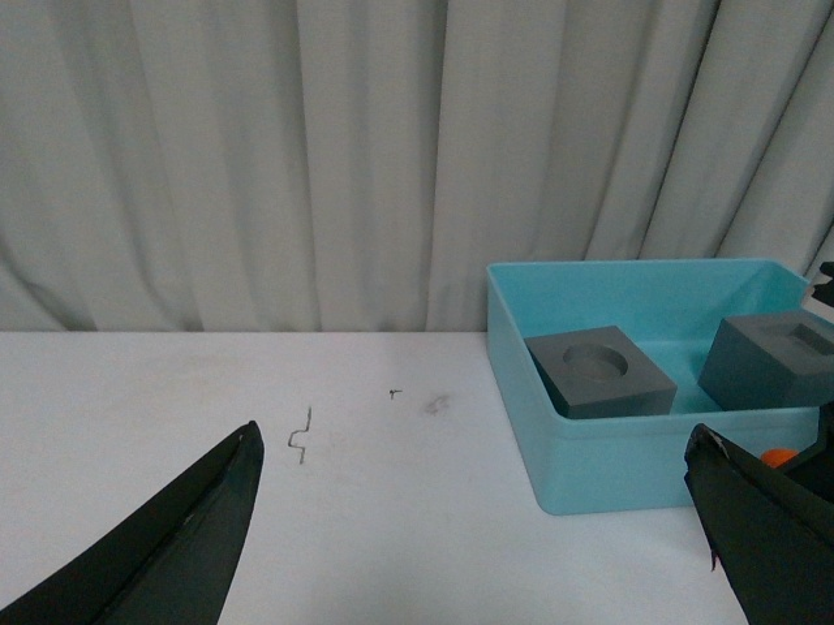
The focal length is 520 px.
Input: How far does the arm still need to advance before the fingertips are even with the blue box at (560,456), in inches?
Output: 7.1in
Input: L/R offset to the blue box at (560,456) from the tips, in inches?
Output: 3.5in to the right
